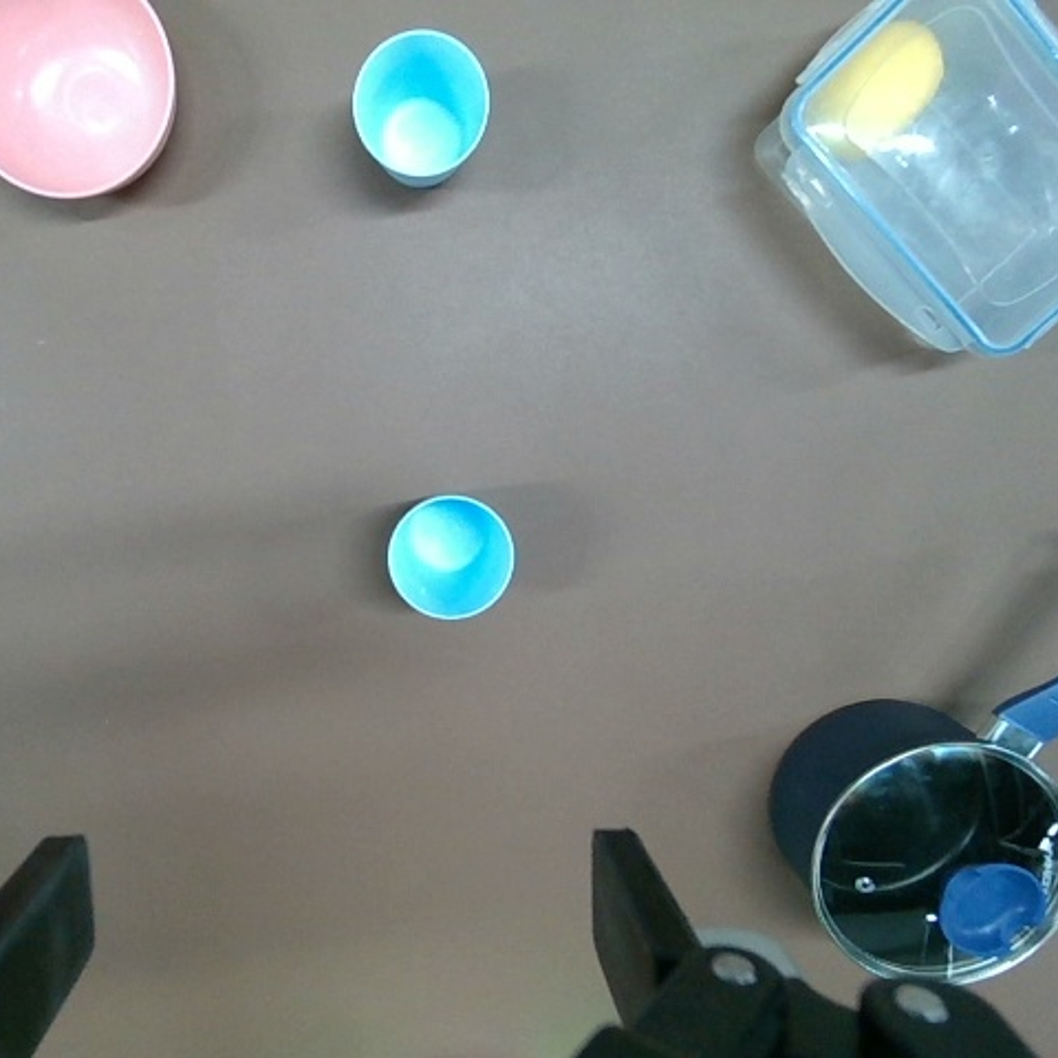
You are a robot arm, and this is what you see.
In reality, the cup at (x=424, y=89) is 79 mm wide.
The camera sees the cup at (x=424, y=89) at a depth of 519 mm.
